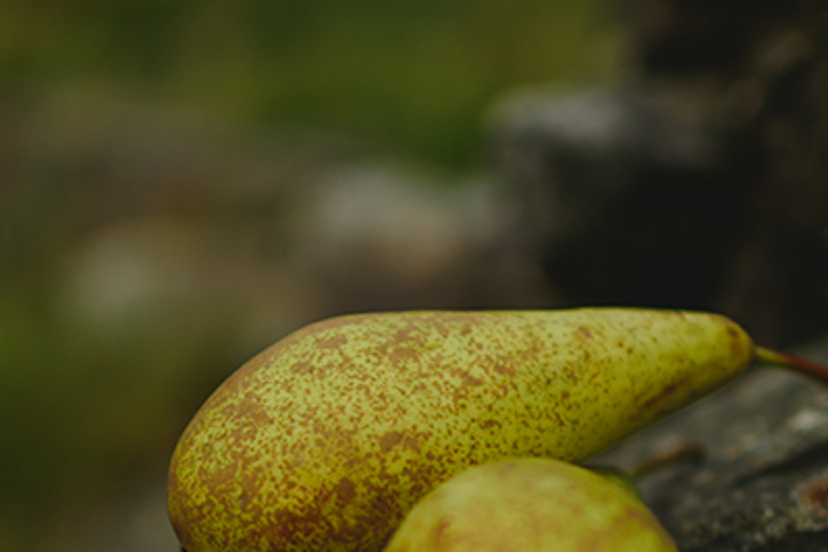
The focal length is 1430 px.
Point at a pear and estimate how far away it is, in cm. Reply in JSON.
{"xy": [411, 428], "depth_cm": 29.8}
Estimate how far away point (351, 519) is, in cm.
29.2
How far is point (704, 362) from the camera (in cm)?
34.3
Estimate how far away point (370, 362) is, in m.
0.305
